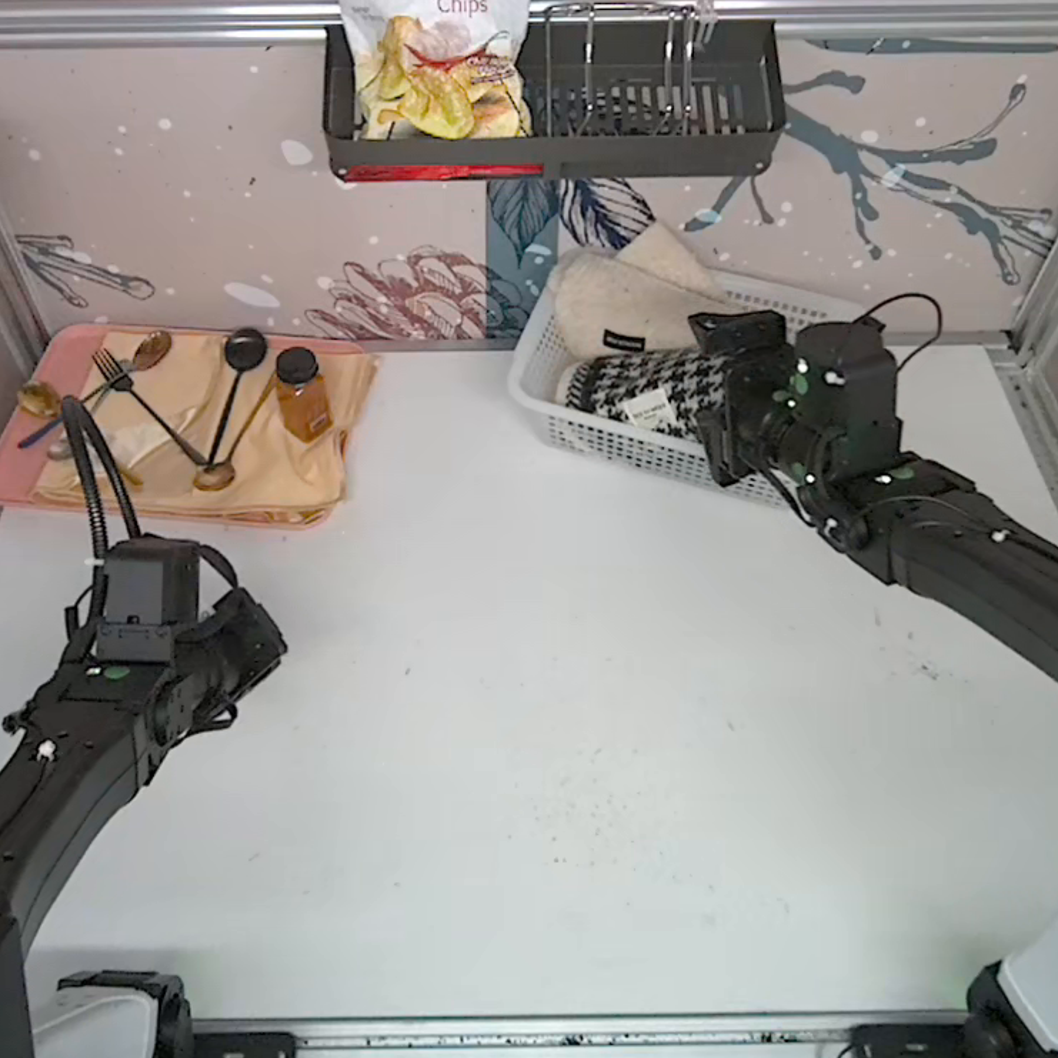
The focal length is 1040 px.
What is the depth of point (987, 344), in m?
1.257
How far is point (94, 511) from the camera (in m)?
0.691
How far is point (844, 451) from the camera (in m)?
0.697
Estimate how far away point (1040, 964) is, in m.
0.621
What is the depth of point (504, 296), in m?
1.241
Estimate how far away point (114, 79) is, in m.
1.016
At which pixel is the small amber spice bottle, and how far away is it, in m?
(304, 411), 1.099 m
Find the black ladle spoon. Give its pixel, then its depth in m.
(246, 350), 1.216 m
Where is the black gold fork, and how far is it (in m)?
(109, 369), 1.203 m
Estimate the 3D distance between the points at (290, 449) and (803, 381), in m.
0.599
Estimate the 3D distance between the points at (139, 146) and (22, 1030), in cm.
87.2
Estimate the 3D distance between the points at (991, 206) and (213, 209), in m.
0.874
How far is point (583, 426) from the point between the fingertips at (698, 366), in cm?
18.0
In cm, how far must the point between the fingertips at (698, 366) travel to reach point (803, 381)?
19.9
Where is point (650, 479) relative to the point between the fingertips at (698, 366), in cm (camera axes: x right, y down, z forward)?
-1.4, 10.6, 17.6
